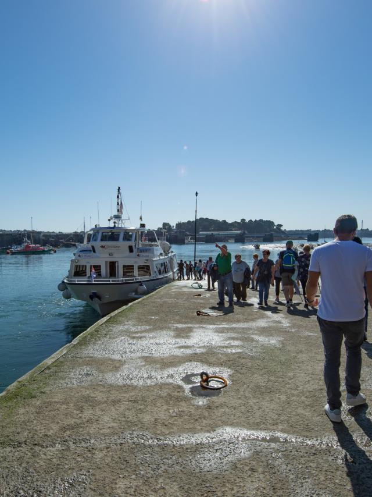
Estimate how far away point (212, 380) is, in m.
5.086
